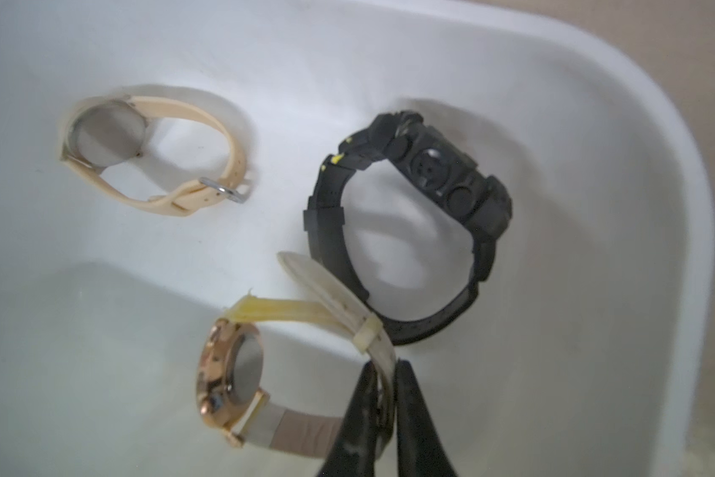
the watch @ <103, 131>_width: 0.054 metres
